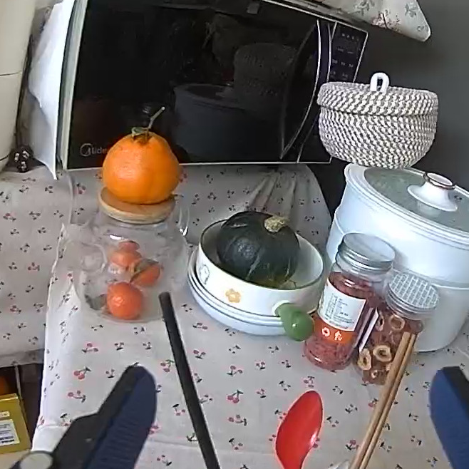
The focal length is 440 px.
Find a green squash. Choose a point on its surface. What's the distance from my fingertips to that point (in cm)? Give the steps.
Where the fingertips would meet: pixel (290, 374), depth ≈ 13.1 cm
Green squash: pixel (256, 266), depth ≈ 47.8 cm
Ahead = object depth - fingertip depth = 47.8 - 13.1 = 34.7 cm
Right of the fingertips ≈ -3.7 cm
Down from the fingertips ≈ -2.7 cm
Distance = sqrt(ahead^2 + right^2 + down^2) = sqrt(34.7^2 + (-3.7)^2 + (-2.7)^2) = 35.0 cm
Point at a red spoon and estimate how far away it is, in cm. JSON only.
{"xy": [293, 466], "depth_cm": 21.9}
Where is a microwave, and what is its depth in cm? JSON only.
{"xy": [203, 75], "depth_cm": 52.0}
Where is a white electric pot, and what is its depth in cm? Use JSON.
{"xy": [418, 253], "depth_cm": 45.8}
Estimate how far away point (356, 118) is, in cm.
52.4
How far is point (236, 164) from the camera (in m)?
0.635
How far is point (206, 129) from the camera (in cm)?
57.2
